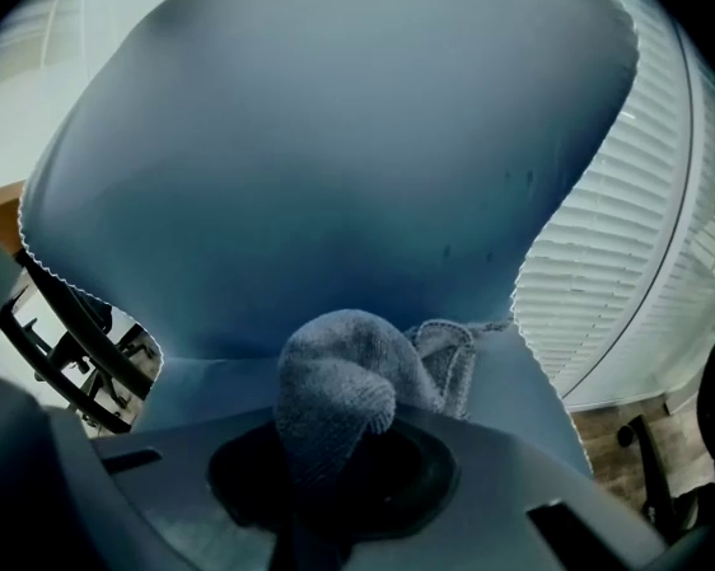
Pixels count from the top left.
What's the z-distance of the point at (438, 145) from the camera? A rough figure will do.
0.07 meters
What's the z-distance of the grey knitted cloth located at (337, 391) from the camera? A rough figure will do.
0.06 meters
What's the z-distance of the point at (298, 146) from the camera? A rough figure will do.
0.07 meters
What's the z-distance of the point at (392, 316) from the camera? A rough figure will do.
0.12 meters
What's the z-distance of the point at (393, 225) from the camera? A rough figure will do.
0.09 meters
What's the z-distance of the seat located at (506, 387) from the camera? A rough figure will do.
0.09 meters
